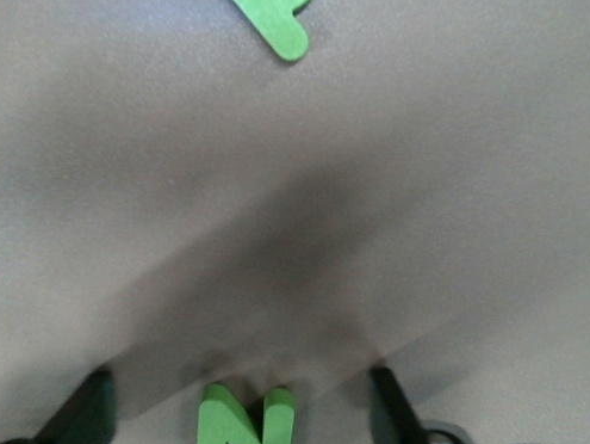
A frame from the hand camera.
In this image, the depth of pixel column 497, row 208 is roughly 5.2 inches.
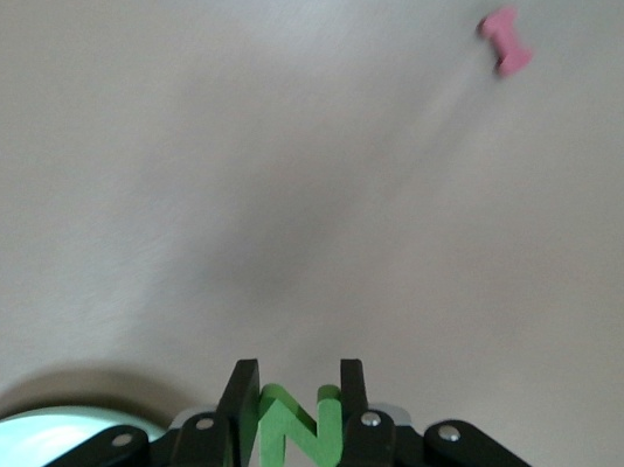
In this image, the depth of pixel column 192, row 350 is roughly 11.9 inches.
